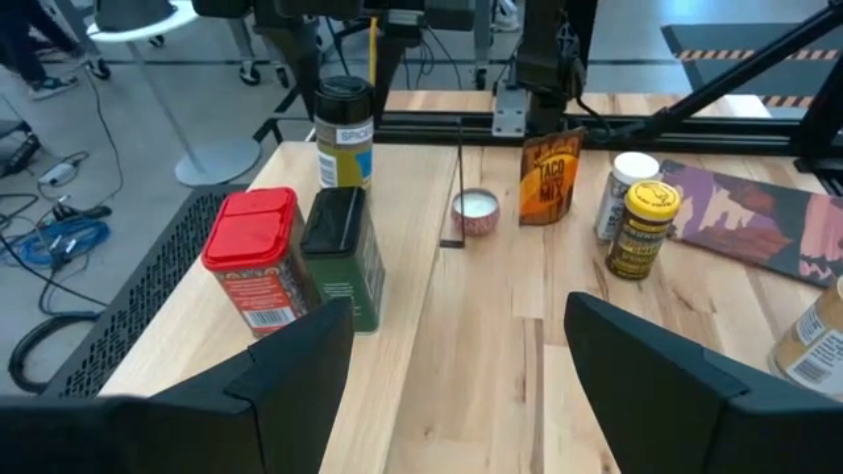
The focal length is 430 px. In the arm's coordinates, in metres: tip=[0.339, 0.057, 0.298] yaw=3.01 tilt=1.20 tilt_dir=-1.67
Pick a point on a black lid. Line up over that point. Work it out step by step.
Black lid: pixel (332, 228)
Where the gripper would land: below the image
Gap right in the image ≈ -0.069 m
Gap up in the image ≈ 0.120 m
Image right, in the arm's axes = (cos(yaw), sin(yaw)) = (cos(3.01), sin(3.01)) = (-0.991, 0.131)
Image up, in the arm's axes = (-sin(yaw), cos(yaw)) = (-0.131, -0.991)
Move = gap right × image right + gap up × image up = -0.069 × (-0.991, 0.131) + 0.120 × (-0.131, -0.991) = (0.053, -0.128) m
New position = tip + move = (0.339, 0.057) + (0.053, -0.128) = (0.392, -0.071) m
Length of the move = √(0.053² + (-0.128)²) = 0.139 m
Already lined up (within 0.02 m)? 0.139 ≥ 0.02, so no
